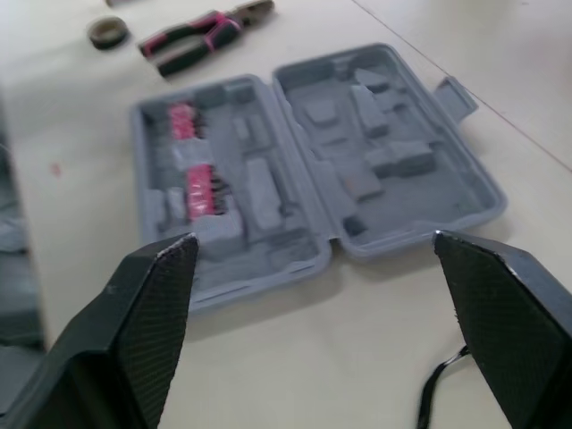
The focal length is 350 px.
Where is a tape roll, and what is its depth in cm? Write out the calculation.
Location: (110, 33)
Opposite edges: (90, 41), (125, 23)
Size in the image = √((125 - 90)² + (41 - 23)²) = 39 px
True size ≈ 4.3 cm
Depth = focal length × true size / size in the image = 350 × 4.3 / 39 = 38.6 cm
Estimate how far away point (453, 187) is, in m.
0.26
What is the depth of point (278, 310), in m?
0.22
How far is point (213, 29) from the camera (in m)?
0.37
